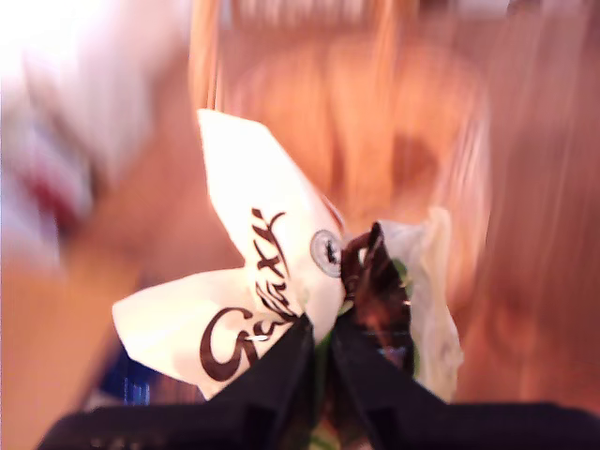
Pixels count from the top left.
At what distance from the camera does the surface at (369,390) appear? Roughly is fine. 8 centimetres
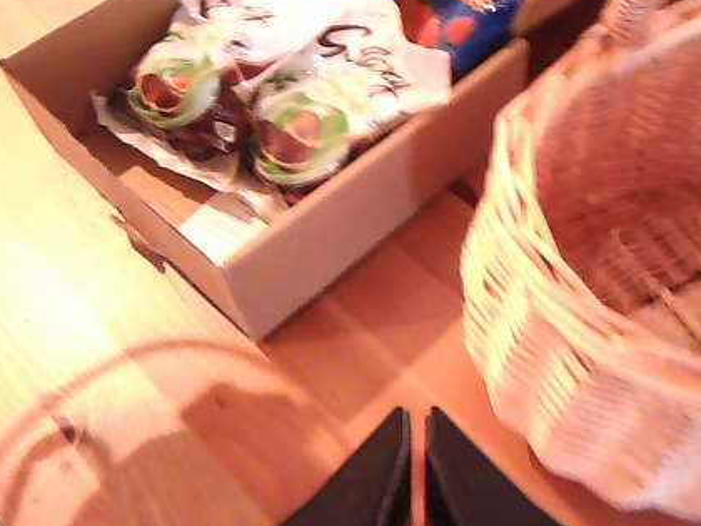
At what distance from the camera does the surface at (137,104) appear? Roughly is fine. 43 centimetres
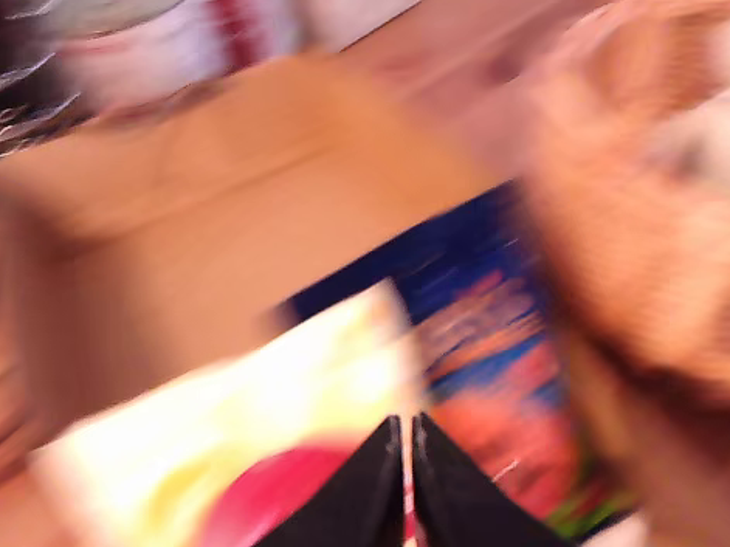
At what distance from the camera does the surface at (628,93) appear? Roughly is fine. 40 centimetres
